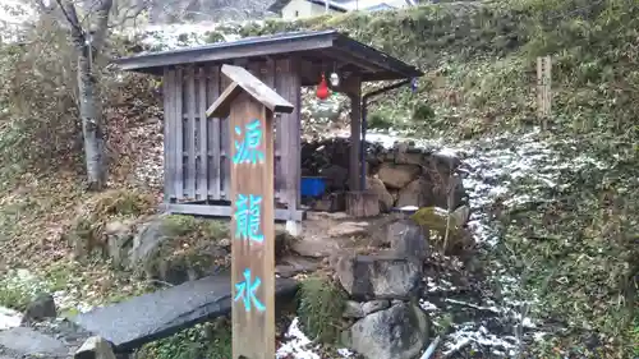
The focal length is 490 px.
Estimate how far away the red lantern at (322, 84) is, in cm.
682.4
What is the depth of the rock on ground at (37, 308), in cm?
455.1
